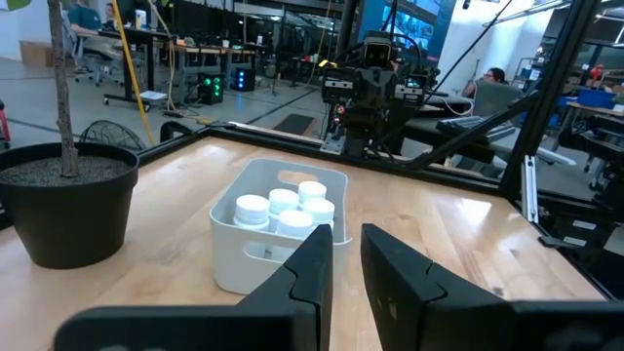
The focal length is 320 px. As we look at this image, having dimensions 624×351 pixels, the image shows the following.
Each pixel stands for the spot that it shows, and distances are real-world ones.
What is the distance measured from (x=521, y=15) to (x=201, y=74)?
3.66 m

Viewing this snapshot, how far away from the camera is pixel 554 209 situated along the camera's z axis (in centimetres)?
67.9

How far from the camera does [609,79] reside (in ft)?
12.20

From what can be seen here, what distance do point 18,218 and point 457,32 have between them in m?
3.77

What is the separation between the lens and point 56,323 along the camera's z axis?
0.25m

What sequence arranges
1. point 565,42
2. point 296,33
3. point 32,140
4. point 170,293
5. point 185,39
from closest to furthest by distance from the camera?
point 170,293
point 565,42
point 32,140
point 185,39
point 296,33

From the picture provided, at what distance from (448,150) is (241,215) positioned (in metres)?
0.53

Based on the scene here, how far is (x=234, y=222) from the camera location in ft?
1.12

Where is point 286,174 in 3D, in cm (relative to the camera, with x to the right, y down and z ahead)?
(-4.3, -0.8, 48.1)

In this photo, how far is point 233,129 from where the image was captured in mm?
802

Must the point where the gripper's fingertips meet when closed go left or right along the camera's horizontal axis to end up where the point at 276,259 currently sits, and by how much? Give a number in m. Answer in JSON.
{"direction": "left", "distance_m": 0.048}

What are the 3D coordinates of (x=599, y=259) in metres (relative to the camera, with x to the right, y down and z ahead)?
(0.634, 0.180, 0.696)

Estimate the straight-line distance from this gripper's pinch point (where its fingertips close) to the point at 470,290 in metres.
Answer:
0.05

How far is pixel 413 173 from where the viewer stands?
717 millimetres

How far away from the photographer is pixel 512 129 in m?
0.84

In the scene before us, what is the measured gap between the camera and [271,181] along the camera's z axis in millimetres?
461

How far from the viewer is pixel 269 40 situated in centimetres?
458.0

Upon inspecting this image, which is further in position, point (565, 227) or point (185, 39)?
point (185, 39)

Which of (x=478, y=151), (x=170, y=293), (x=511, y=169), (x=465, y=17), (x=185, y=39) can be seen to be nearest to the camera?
(x=170, y=293)

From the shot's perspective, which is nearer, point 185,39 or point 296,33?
point 185,39

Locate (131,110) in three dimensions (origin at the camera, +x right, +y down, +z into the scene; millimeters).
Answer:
(-1983, -738, 3386)

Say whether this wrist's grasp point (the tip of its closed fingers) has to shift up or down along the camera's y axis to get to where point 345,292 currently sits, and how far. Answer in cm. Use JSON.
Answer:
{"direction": "down", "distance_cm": 10.5}

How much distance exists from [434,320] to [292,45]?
494.7 cm

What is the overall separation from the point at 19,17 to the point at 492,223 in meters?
6.11

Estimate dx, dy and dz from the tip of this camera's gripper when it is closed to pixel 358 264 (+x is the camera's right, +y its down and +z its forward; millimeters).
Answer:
(44, 88, 283)

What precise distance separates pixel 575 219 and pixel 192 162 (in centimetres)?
80.8

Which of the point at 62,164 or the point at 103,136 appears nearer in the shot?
the point at 62,164
